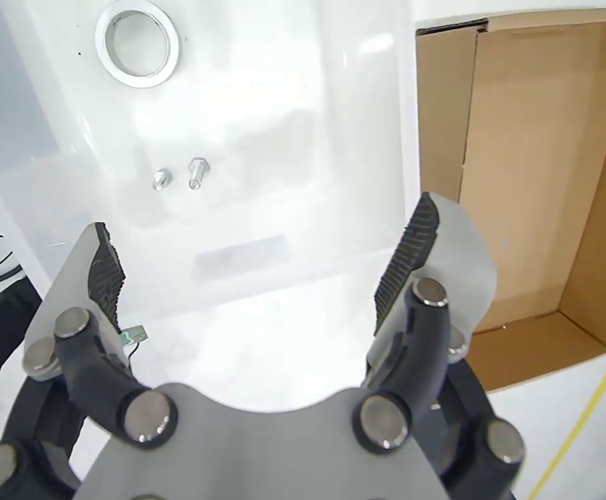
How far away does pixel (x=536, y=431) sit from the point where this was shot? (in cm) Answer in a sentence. By my estimate, pixel (x=536, y=431) is 240.2 centimetres from the camera.
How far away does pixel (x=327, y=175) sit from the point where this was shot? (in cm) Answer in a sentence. By my estimate, pixel (x=327, y=175) is 24.7 centimetres from the camera.
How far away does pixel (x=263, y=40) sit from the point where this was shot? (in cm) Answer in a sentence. By my estimate, pixel (x=263, y=40) is 18.5 centimetres from the camera.
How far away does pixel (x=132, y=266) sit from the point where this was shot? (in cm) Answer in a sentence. By my estimate, pixel (x=132, y=266) is 25.4 centimetres from the camera.
